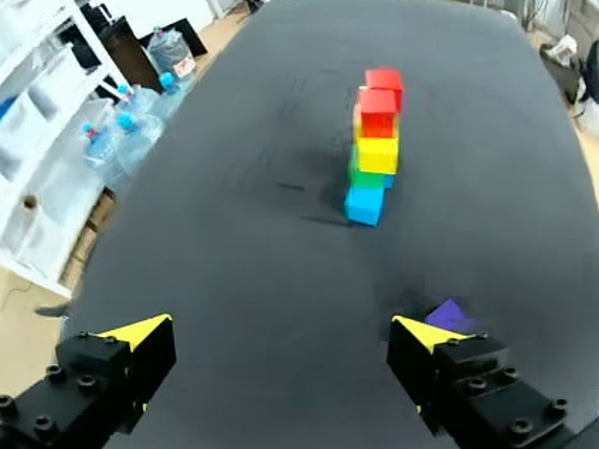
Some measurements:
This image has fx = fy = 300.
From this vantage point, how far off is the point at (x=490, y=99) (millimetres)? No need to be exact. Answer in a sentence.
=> That's 358 mm.
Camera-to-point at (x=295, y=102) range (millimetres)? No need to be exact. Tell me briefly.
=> 415 mm, roughly.
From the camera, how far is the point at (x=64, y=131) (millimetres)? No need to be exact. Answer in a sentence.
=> The depth is 1294 mm.
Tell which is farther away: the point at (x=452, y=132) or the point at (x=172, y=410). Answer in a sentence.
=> The point at (x=452, y=132) is further away.
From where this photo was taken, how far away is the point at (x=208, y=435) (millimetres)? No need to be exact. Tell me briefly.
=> Close to 229 mm.
